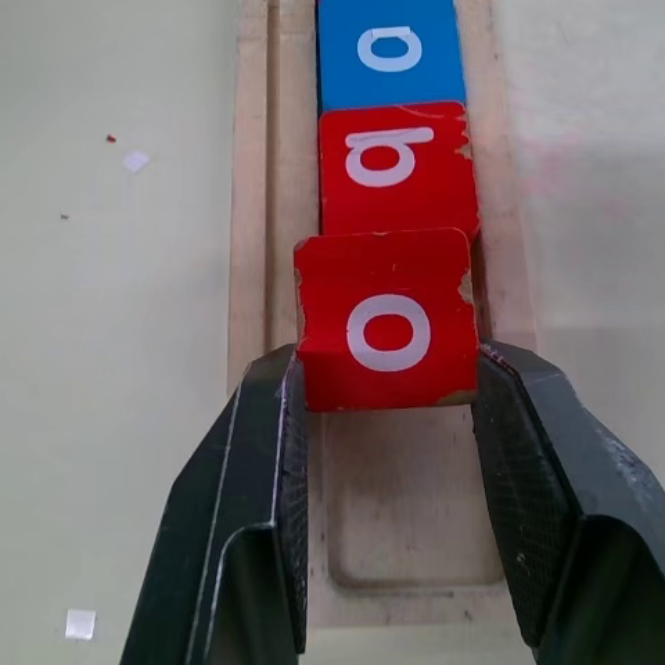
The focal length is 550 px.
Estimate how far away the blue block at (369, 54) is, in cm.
12.4
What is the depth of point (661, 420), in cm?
10.6
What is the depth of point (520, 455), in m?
0.071
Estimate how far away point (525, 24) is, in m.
0.131
